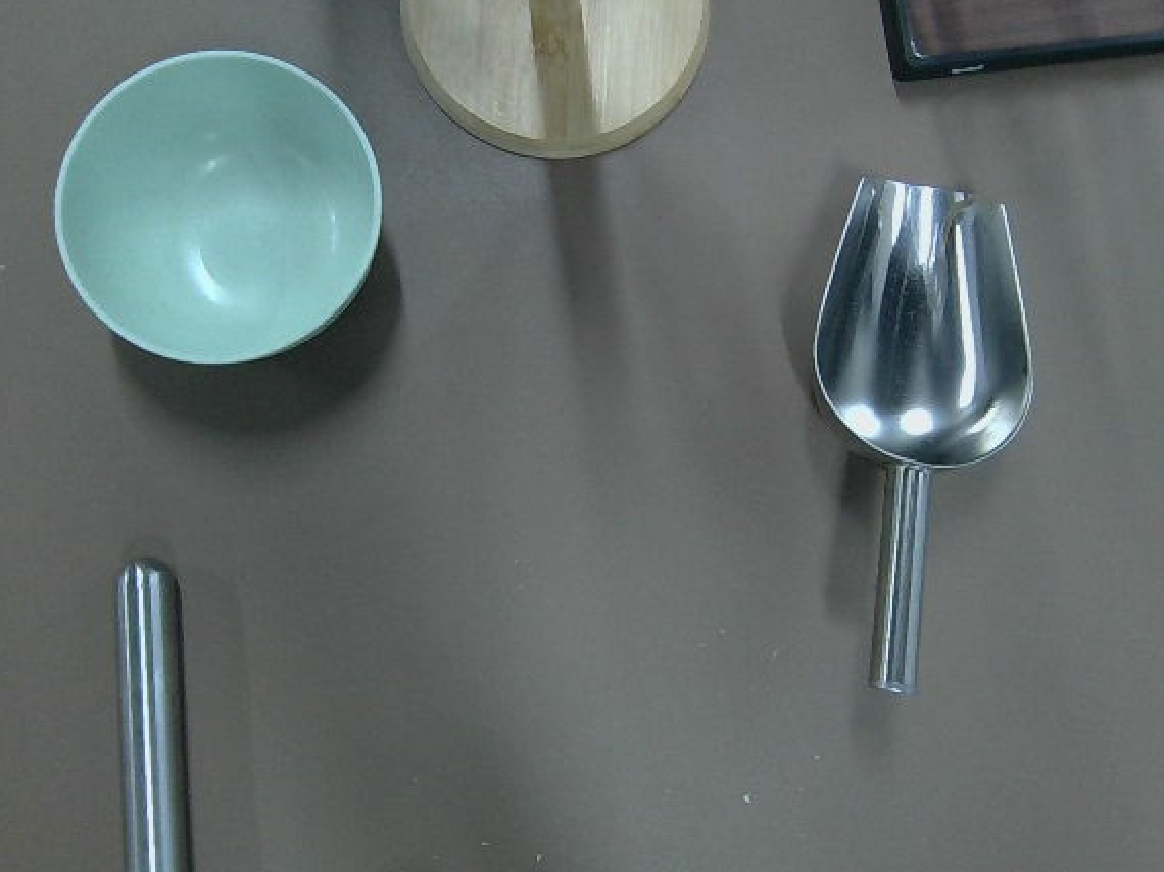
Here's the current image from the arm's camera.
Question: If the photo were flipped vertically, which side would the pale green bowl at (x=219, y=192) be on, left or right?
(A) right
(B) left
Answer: B

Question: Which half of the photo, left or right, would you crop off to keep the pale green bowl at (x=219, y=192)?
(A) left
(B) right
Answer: B

